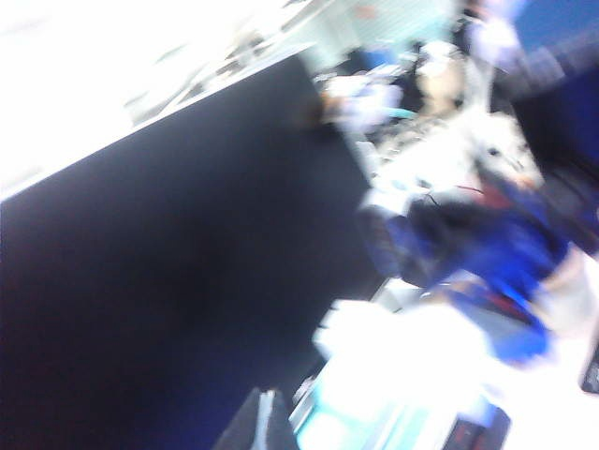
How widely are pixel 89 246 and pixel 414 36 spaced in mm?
4541

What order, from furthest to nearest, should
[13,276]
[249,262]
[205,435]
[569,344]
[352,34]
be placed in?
1. [352,34]
2. [569,344]
3. [249,262]
4. [205,435]
5. [13,276]

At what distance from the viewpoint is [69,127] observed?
3062 mm

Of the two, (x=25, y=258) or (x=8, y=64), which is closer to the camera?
(x=25, y=258)

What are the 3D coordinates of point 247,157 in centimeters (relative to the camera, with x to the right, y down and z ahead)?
(-6.3, -7.2, 44.7)

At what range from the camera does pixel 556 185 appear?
255 mm

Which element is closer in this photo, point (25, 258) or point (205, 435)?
point (25, 258)

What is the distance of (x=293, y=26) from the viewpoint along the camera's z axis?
4394 mm

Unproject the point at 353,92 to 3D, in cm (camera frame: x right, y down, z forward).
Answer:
(5.3, -15.5, 49.3)

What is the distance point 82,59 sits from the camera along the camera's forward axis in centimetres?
314.4

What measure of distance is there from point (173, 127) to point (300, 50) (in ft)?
0.65

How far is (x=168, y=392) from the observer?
0.37 meters

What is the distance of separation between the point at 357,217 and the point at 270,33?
4151 millimetres

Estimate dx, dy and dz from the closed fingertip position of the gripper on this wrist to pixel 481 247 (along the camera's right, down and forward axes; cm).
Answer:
(10.1, -2.7, 13.0)

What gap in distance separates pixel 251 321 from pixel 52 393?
6.84 inches

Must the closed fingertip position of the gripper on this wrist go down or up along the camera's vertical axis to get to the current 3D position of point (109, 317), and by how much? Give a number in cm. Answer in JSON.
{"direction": "down", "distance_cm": 3.6}

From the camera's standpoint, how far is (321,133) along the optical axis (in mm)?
514

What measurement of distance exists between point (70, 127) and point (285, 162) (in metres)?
3.15

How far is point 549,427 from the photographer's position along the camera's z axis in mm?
469

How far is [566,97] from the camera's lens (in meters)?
0.25

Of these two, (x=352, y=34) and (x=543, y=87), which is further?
(x=352, y=34)

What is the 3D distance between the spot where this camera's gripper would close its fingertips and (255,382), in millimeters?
346

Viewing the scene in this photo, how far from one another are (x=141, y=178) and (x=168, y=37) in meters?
3.68

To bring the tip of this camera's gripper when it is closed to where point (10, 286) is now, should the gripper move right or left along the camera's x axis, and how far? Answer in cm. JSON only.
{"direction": "left", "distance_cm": 20.6}

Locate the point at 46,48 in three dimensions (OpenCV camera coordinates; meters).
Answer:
(-1.840, -1.252, 2.998)

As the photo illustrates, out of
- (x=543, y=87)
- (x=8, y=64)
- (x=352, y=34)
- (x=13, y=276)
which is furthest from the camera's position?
(x=352, y=34)

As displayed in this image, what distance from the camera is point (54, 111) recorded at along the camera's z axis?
3010 millimetres
